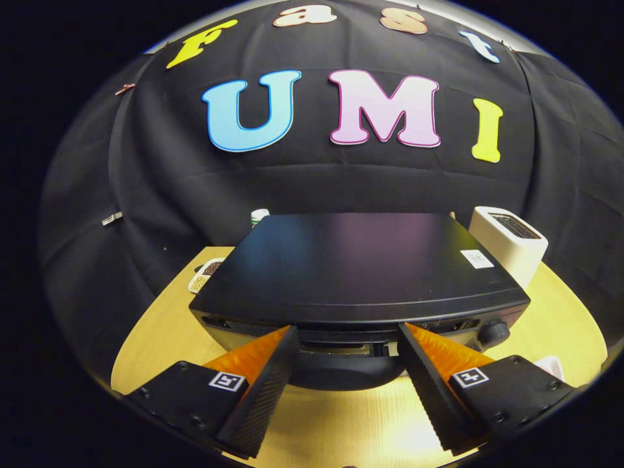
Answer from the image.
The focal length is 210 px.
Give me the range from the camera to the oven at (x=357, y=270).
~18.9 cm
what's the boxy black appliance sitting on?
a light wood table
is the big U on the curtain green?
No, the U is light blue.
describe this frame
A gripper with two black and orange fingers faces a boxy black appliance on a light wood table, with a white appliance beside it and colorful letters spelling "Fast UMI" on a black curtain behind.
